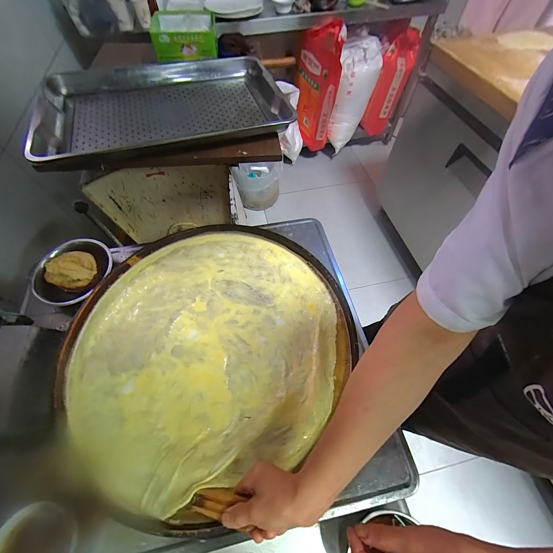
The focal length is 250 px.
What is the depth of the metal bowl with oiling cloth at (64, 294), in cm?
56.6
